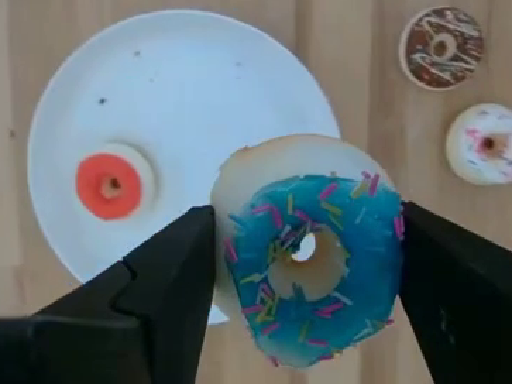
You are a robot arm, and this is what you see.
From the camera's view, which side of the small brown donut at (442, 47) should I push, right or left, to slide it away from the red donut at (113, 182)?
Left.
In the camera view, does sliding the small brown donut at (442, 47) away from the red donut at (113, 182) mean moving it left or right?
Right.
As a diptych made by cutting this image in two, which panel shows the pink-white donut at (490, 141), right or left?
Right.
In normalised coordinates running from -1 at the right edge to +1 at the left edge, is the white plate at (178, 74)'s horizontal coordinate positive or negative?
Positive.
If the image were mirrored left to right before planning, on which side, right or left, would the pink-white donut at (490, 141) appear?
Left.
Would a gripper starting at the left edge of the image have more or less risk of hitting the white plate at (178, 74) than one at the right edge?
More.
